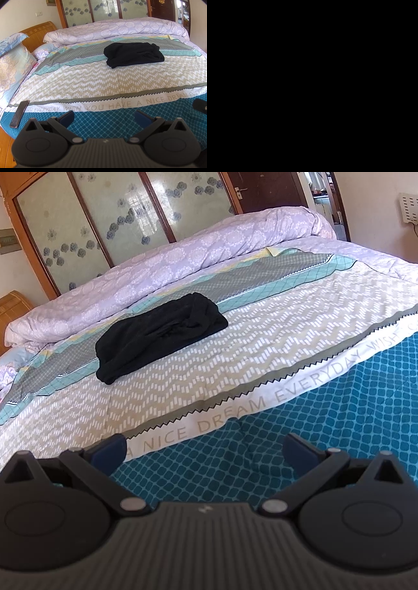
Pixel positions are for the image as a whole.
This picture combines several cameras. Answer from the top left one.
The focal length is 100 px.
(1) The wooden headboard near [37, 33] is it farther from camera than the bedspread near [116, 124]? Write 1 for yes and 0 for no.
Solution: 1
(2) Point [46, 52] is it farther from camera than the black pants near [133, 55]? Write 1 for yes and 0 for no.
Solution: 1
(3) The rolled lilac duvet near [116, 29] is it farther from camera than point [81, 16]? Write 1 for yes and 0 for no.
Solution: 0
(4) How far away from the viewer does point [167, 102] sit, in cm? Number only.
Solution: 23.8
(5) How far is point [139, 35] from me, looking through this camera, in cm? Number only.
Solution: 78.7
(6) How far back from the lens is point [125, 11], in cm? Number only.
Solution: 155.4
